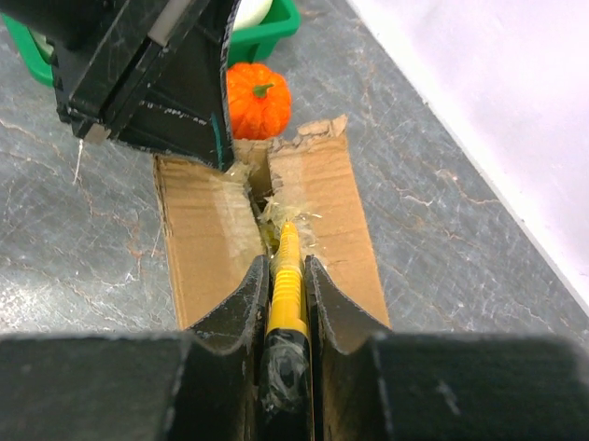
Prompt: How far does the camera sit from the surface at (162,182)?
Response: 19.5cm

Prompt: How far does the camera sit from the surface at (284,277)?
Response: 11.8cm

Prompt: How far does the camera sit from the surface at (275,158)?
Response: 22.4cm

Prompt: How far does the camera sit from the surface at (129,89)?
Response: 14.1cm

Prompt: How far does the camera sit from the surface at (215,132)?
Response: 19.5cm

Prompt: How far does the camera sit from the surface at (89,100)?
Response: 13.0cm

